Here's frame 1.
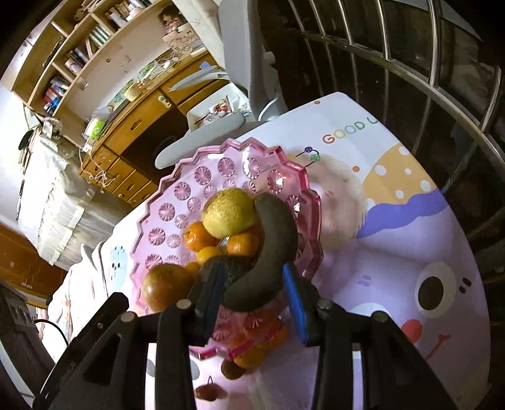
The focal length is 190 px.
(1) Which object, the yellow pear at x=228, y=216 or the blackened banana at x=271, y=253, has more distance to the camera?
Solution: It's the yellow pear.
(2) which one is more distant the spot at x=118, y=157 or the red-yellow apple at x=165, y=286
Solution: It's the spot at x=118, y=157.
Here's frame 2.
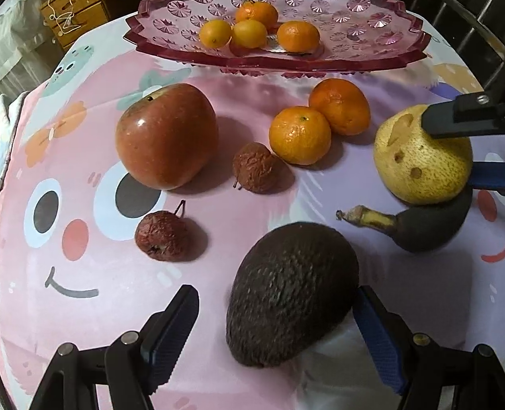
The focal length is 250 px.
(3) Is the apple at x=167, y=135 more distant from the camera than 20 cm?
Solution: no
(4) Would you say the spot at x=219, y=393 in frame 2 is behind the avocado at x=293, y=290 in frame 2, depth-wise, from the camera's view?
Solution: yes
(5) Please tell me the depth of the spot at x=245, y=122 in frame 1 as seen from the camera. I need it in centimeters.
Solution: Depth: 37.7 cm.
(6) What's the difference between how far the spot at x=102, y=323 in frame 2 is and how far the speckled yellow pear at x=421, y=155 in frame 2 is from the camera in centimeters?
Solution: That's about 3.3 cm.
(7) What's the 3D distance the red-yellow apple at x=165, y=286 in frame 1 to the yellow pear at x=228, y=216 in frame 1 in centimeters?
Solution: It comes to 10.7 cm.
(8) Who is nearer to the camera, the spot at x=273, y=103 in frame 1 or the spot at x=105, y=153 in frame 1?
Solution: The spot at x=273, y=103 in frame 1.
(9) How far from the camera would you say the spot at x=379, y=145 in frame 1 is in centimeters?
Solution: The spot at x=379, y=145 in frame 1 sits about 22.9 cm away.
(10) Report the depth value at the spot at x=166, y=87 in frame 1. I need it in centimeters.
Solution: The depth is 75.3 cm.
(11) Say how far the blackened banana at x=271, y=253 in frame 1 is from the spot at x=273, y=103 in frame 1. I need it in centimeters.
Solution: I'd say 42.6 cm.
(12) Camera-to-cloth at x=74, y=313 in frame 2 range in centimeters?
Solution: Estimated at 14.0 cm.
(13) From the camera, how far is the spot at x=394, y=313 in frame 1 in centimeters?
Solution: It's about 15.2 cm away.
